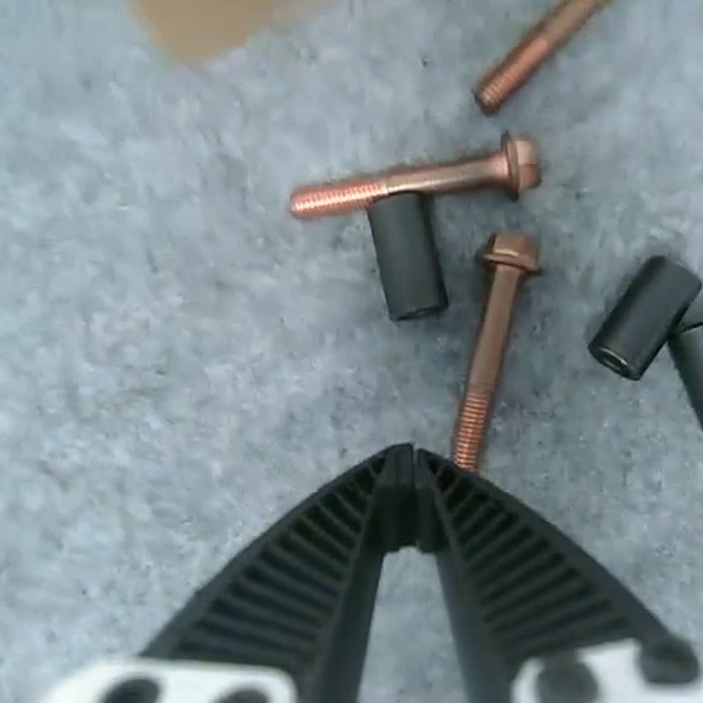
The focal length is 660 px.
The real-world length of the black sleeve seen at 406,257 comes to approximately 3.1 cm.
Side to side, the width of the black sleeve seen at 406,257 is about 1.6 cm.
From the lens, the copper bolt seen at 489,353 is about 17.4 cm away.
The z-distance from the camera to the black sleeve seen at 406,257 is 16.8 cm.
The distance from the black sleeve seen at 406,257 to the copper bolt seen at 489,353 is 3.3 cm.
